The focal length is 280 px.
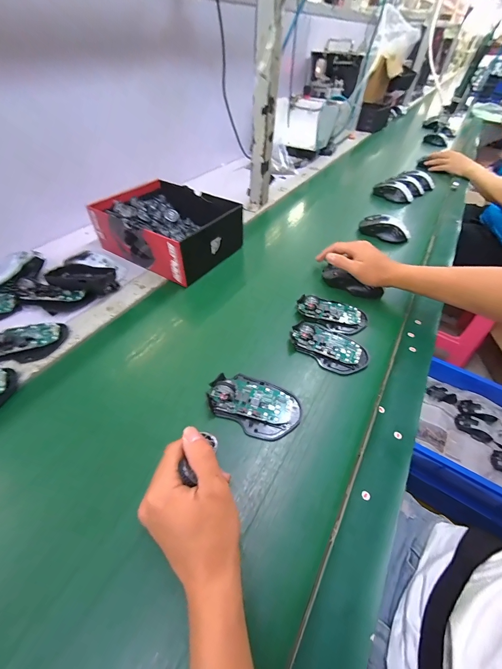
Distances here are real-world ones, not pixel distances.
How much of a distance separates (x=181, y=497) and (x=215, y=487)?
2.8 centimetres

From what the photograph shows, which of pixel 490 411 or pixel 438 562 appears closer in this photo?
pixel 438 562

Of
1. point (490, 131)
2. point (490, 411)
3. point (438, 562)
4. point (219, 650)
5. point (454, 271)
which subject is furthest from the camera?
point (490, 131)

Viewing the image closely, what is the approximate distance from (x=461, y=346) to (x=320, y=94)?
3.787ft

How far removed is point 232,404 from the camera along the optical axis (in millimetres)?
347

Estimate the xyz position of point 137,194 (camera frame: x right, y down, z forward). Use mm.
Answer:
(-250, -309, 627)

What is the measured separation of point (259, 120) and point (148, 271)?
41.9cm

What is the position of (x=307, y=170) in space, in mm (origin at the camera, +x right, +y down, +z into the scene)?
(193, -568, 979)

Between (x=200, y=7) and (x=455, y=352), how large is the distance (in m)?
1.426

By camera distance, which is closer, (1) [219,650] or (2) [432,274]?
(1) [219,650]

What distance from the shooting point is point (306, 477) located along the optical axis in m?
0.318

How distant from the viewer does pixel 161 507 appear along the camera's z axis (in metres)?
0.220

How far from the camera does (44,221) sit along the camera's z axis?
2.534 feet

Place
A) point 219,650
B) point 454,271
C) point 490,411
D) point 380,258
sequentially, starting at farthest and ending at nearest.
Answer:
1. point 490,411
2. point 380,258
3. point 454,271
4. point 219,650

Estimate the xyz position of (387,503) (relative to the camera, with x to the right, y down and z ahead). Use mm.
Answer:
(143, 177, 297)

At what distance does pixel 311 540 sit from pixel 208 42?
101.0 centimetres

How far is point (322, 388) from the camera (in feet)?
1.258

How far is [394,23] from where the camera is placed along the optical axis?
1.425 m

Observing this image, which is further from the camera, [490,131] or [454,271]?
[490,131]

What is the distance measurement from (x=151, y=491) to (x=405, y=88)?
244.2cm

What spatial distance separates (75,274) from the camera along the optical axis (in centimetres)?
48.4

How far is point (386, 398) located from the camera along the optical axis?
0.371 metres

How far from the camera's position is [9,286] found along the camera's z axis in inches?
18.39
